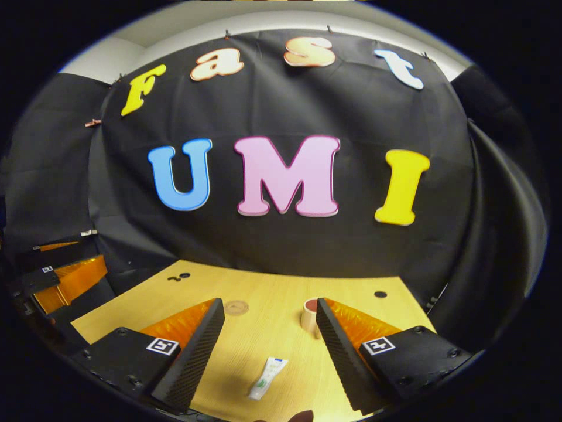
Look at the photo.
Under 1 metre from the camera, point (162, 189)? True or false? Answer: true
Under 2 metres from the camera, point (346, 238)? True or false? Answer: true
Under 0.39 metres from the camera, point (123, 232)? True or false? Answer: false
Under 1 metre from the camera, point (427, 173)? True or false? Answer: true
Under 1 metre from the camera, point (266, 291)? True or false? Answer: true
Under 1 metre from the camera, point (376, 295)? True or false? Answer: true
